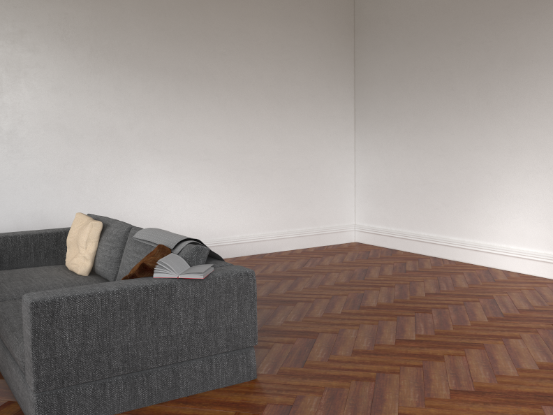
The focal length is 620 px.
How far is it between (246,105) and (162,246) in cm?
406

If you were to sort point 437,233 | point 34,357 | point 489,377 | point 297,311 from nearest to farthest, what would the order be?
point 34,357 → point 489,377 → point 297,311 → point 437,233

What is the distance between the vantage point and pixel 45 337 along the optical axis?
292 cm

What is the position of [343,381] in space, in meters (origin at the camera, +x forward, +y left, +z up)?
(3.54, -0.38, -0.99)

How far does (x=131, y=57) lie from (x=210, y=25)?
41.4 inches

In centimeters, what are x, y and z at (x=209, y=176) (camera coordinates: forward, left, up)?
(726, 79, 37)

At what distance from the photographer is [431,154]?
7.29 m

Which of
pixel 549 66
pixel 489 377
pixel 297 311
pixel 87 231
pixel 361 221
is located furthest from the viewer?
pixel 361 221

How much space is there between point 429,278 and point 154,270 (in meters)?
3.62

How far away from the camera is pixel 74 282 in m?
4.46

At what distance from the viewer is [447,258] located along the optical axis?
7.16m

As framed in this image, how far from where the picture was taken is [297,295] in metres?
5.57

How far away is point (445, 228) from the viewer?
7.19m

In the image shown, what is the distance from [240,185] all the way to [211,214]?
0.52 metres

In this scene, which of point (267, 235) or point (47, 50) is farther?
point (267, 235)

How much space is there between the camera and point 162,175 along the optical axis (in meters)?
6.94

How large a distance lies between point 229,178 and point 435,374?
428 cm

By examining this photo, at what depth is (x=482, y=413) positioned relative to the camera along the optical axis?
310 centimetres

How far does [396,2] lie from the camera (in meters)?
7.59

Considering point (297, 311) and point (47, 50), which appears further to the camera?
point (47, 50)

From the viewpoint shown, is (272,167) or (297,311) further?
(272,167)

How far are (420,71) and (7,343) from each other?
5.60 meters

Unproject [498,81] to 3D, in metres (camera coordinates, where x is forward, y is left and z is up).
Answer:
(6.46, -2.30, 1.31)
